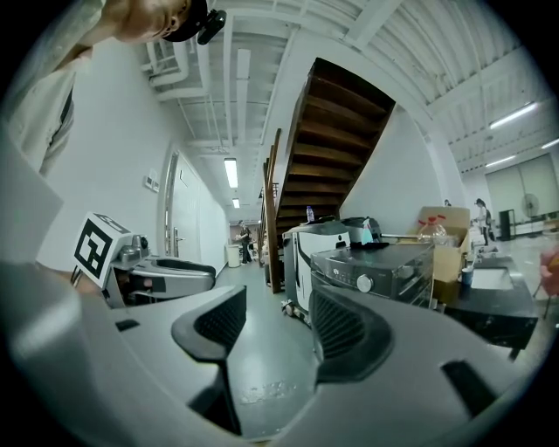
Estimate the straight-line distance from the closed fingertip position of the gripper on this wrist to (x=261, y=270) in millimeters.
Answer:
3880

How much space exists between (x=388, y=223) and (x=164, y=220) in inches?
104.01

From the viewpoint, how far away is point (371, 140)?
59.44 inches

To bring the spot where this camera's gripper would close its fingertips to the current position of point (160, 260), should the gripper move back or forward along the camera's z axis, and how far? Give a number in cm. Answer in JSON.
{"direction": "forward", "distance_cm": 4.5}

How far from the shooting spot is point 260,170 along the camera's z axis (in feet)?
8.948

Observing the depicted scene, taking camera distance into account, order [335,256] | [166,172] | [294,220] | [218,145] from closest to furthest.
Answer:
1. [335,256]
2. [166,172]
3. [218,145]
4. [294,220]

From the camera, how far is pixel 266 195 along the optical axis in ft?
7.253

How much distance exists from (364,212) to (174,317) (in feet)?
7.612

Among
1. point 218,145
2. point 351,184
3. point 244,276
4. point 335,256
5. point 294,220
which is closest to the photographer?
point 335,256

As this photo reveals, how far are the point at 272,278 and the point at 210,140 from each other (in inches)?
91.35

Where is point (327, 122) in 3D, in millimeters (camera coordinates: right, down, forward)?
(567, -1159, 1296)

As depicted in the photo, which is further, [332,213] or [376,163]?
[332,213]

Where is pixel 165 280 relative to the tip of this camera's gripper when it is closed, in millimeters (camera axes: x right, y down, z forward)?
(-121, 15, 7)

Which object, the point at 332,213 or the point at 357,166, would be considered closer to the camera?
the point at 357,166

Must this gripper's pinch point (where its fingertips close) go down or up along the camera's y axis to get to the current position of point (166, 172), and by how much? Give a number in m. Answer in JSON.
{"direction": "up", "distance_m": 0.540}

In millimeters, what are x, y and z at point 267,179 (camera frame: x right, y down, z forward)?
(-196, -708, 2196)

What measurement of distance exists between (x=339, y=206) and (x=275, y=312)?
6.785ft

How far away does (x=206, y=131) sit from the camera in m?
1.493

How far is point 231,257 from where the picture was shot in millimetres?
4366

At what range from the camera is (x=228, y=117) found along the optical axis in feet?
3.855

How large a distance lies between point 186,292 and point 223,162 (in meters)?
2.878

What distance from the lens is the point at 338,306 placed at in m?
0.068

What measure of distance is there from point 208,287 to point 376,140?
230.1 cm

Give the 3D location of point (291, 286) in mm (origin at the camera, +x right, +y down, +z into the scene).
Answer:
(134, 731, 1359)

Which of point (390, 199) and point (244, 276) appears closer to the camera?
point (390, 199)

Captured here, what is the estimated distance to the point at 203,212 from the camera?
2.361m

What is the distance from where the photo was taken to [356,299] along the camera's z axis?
0.066m
